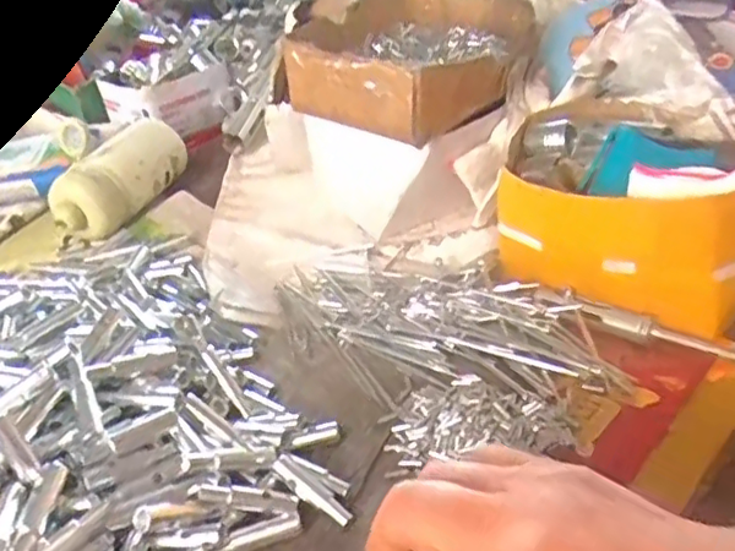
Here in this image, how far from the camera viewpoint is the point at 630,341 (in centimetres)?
43.5

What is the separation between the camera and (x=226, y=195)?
27.24 inches

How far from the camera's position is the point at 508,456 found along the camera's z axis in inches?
11.29

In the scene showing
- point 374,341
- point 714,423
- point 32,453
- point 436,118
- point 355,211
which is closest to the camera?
point 32,453

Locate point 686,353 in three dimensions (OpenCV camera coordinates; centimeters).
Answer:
(18.9, 4.6, 41.8)

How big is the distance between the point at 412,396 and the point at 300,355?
0.090m

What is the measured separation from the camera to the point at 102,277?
57.2 centimetres

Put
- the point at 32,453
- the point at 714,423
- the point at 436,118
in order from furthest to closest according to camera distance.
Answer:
1. the point at 436,118
2. the point at 714,423
3. the point at 32,453

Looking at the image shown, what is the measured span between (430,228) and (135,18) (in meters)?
0.629

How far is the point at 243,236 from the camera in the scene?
0.627 metres

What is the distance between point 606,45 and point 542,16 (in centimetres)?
18.1

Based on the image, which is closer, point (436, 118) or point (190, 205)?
point (436, 118)

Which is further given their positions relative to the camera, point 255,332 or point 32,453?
point 255,332

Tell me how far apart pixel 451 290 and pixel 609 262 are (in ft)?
0.351

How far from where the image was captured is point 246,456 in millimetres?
379

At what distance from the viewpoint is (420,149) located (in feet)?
1.772

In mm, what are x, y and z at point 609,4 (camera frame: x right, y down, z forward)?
(223, -250, 649)

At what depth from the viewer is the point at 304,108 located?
597 mm

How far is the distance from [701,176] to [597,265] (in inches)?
3.09

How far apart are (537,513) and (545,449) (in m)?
0.133

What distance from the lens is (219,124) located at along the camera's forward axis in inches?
32.04

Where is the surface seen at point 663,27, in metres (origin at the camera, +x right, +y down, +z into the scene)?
(0.210, -0.176, 0.501)
